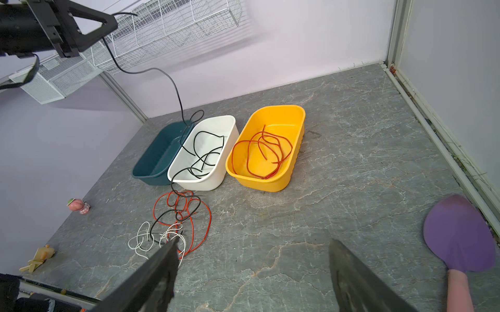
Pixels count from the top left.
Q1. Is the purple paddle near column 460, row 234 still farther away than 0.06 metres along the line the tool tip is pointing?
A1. Yes.

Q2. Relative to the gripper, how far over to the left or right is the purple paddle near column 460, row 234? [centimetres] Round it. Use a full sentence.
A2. To be in line with the purple paddle near column 460, row 234, the fingertips should slide 30 centimetres to the right.

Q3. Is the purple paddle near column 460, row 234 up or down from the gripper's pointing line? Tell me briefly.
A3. It's down in the gripper's frame.

